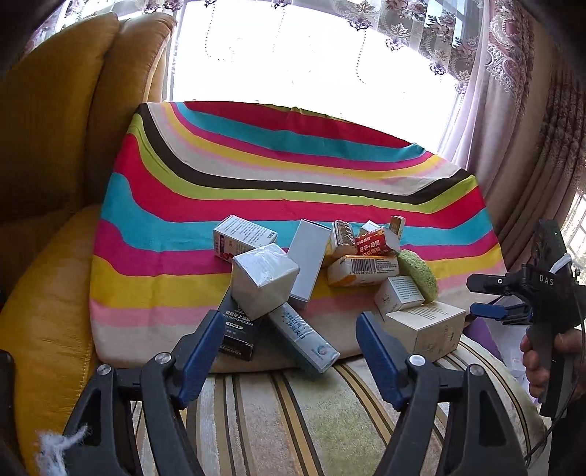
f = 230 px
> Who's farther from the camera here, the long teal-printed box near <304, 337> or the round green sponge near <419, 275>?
The round green sponge is deeper.
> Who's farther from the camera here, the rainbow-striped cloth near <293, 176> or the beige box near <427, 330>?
The rainbow-striped cloth is deeper.
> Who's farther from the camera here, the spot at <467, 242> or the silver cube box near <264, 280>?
The spot at <467, 242> is deeper.
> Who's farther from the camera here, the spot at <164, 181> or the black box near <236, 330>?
The spot at <164, 181> is deeper.
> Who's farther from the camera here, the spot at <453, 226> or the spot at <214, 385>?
The spot at <453, 226> is deeper.
